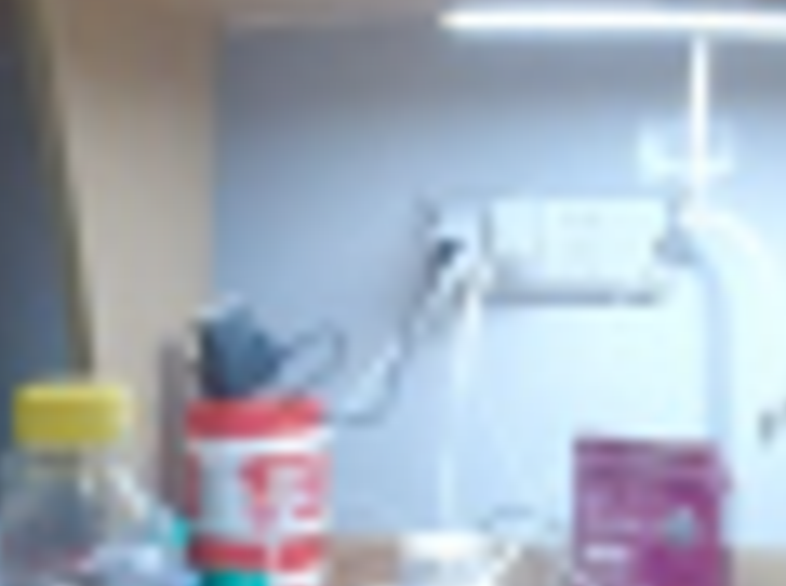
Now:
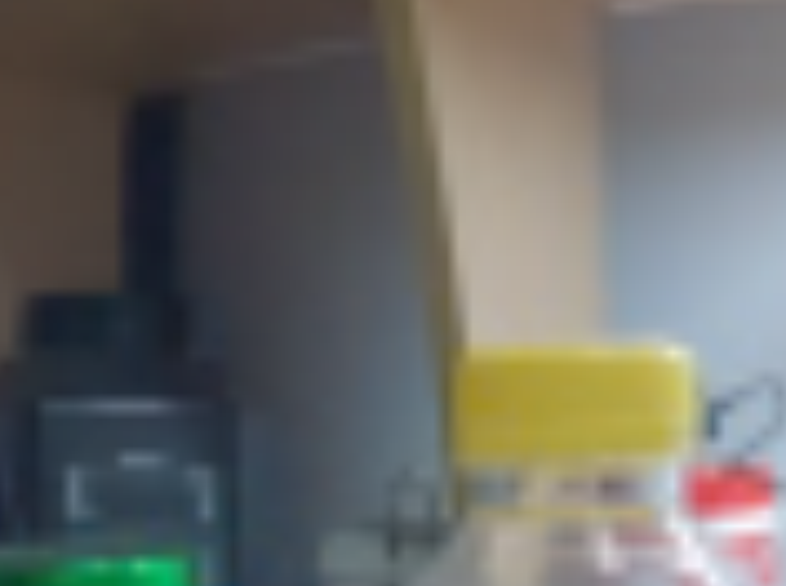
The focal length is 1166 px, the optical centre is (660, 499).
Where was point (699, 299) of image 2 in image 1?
[291, 256]
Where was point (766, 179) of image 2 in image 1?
[351, 158]
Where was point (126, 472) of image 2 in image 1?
out of view
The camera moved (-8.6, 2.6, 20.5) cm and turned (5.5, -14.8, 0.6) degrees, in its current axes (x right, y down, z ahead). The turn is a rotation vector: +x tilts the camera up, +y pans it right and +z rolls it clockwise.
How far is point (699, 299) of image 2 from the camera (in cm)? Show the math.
Same point in image 1: (291, 256)
Lens distortion: too large to triangulate
Estimated depth ≈ 79.0 cm
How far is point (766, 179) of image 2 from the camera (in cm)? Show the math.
Same point in image 1: (351, 158)
Lens distortion: too large to triangulate
Estimated depth ≈ 77.1 cm
